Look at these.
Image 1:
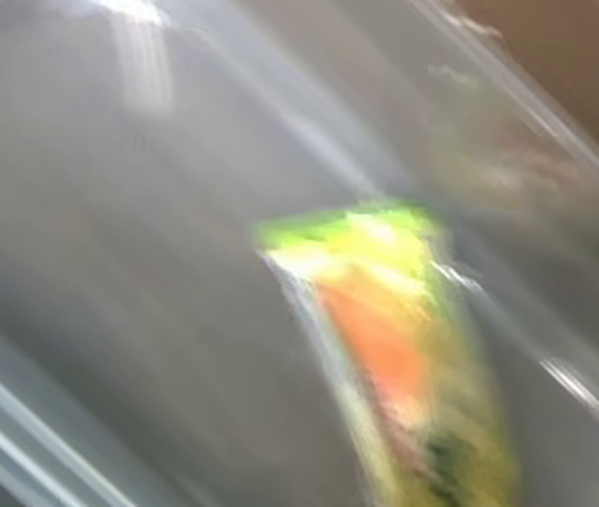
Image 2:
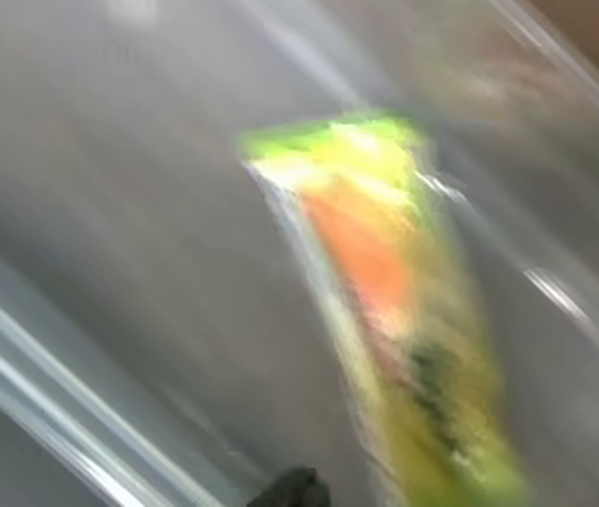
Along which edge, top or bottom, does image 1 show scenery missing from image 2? Top.
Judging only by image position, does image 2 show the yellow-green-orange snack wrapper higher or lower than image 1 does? Higher.
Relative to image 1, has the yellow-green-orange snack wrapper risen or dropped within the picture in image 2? Risen.
